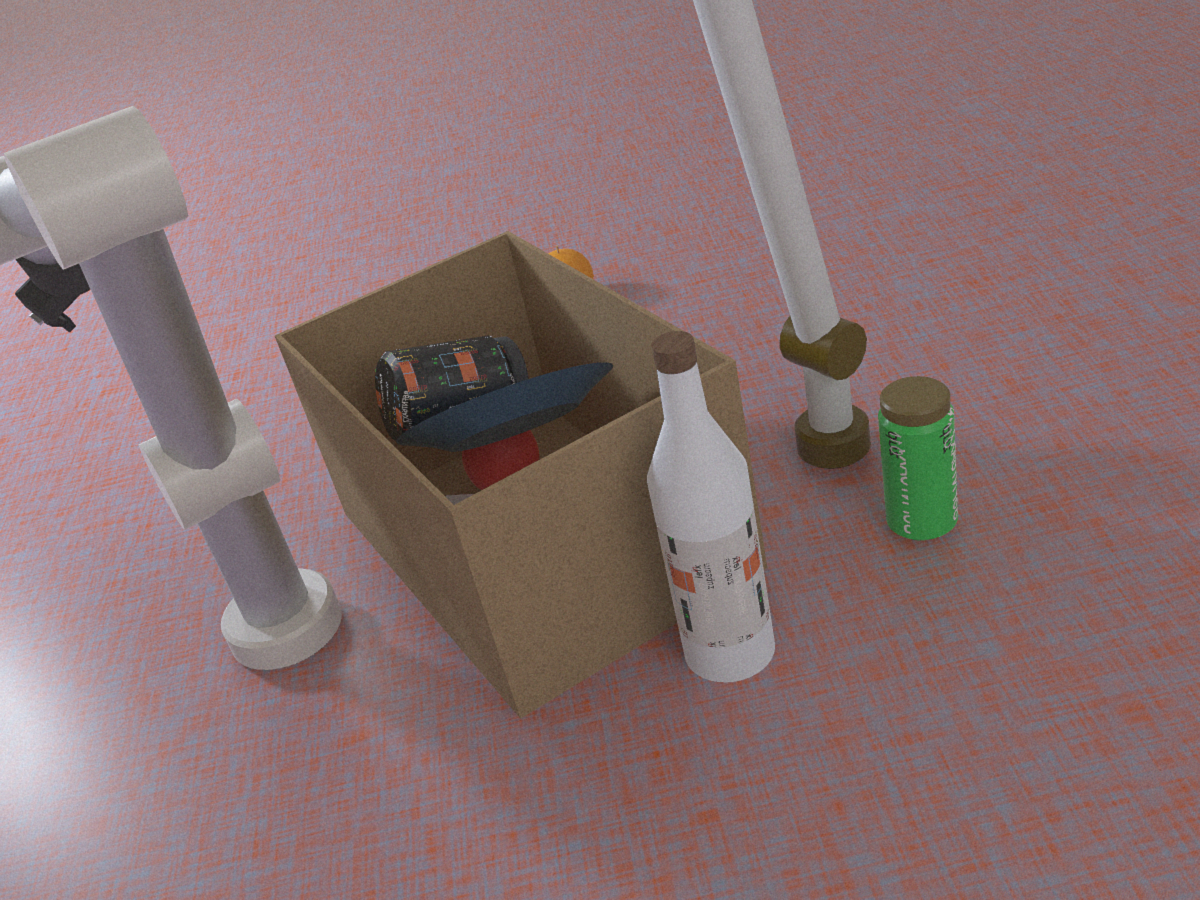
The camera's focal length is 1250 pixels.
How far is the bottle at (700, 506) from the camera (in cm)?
93.1
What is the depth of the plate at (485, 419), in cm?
110.6
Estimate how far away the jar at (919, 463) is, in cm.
111.3
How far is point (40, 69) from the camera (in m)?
3.145
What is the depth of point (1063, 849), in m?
0.830
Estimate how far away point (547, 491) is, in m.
0.938
